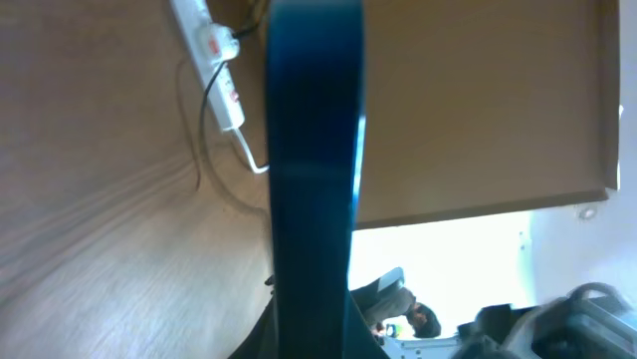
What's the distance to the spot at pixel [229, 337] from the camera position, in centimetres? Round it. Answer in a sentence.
In camera coordinates, the spot at pixel [229, 337] has a depth of 42 centimetres.
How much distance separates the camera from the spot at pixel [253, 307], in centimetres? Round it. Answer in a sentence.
The spot at pixel [253, 307] lies at roughly 50 centimetres from the camera.
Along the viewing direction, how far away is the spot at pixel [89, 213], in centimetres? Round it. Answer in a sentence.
The distance between the lens and the spot at pixel [89, 213] is 26 centimetres.
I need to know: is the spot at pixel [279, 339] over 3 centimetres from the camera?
Yep.
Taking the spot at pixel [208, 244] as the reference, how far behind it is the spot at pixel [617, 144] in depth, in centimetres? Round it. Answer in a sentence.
The distance from the camera to the spot at pixel [617, 144] exceeds that to the spot at pixel [208, 244] by 36 centimetres.
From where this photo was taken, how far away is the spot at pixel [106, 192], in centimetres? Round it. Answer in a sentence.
Along the camera's viewing axis, the spot at pixel [106, 192] is 28 centimetres out.
